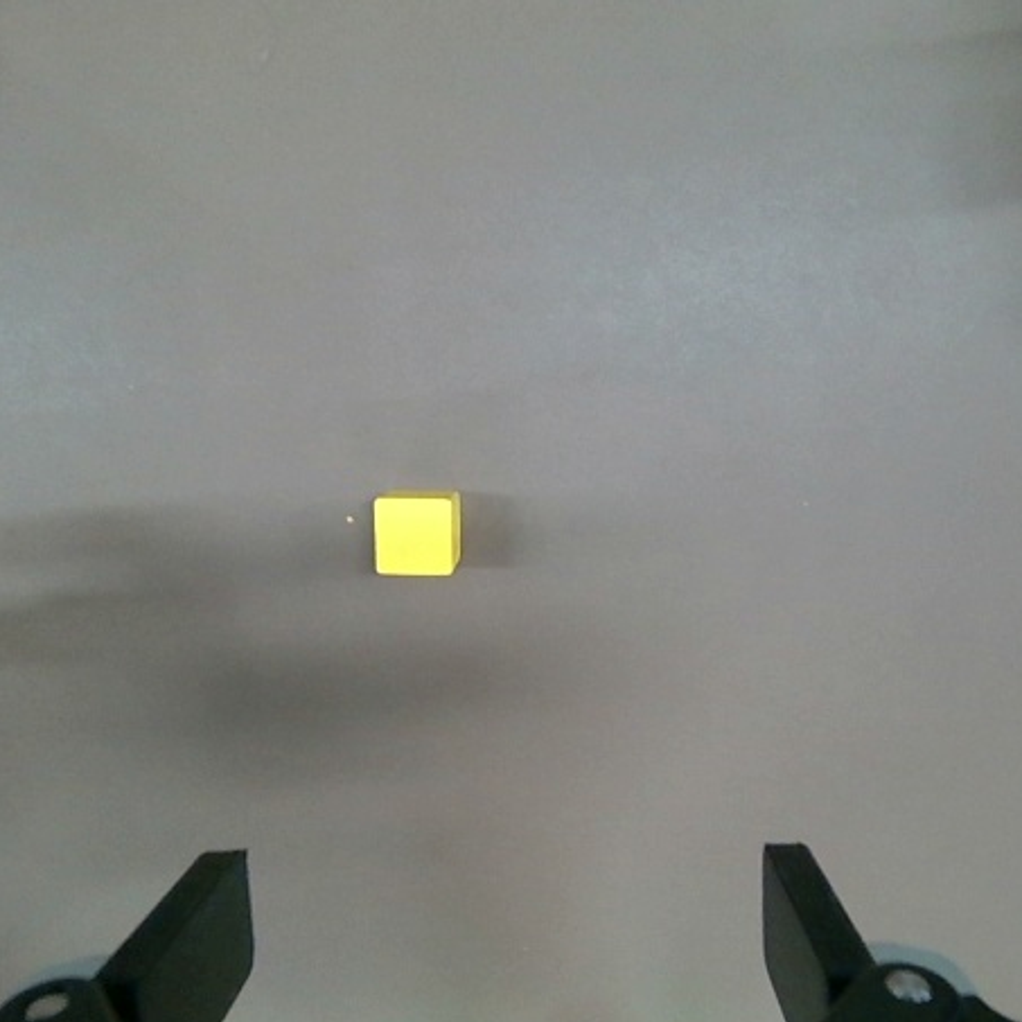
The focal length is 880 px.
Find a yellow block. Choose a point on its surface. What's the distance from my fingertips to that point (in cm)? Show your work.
Where the fingertips would meet: at (507, 862), depth ≈ 16.4 cm
Yellow block: at (416, 524), depth ≈ 54.8 cm
Ahead = object depth - fingertip depth = 54.8 - 16.4 = 38.4 cm
Right of the fingertips ≈ -8.2 cm
Down from the fingertips ≈ -7.3 cm
Straight-line distance = √(ahead² + right² + down²) = √(38.4² + (-8.2)² + (-7.3)²) = 39.9 cm
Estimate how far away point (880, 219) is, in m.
0.551
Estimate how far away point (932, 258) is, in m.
0.554
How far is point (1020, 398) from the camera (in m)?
0.569
